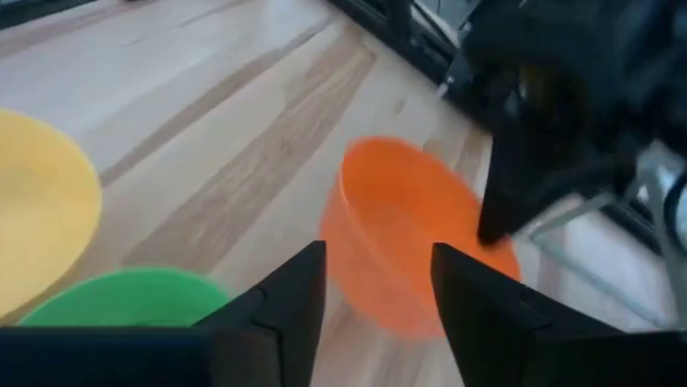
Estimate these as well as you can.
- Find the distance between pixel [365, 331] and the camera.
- I'd estimate 26.3 centimeters.
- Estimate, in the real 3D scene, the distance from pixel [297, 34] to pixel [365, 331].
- Just about 32.9 centimeters.
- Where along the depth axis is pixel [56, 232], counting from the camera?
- The camera is 21.4 centimeters from pixel [56, 232].
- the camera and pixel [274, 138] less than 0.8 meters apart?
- Yes
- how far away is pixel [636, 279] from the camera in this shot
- Estimated at 44.5 centimeters.
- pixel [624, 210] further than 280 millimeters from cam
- Yes
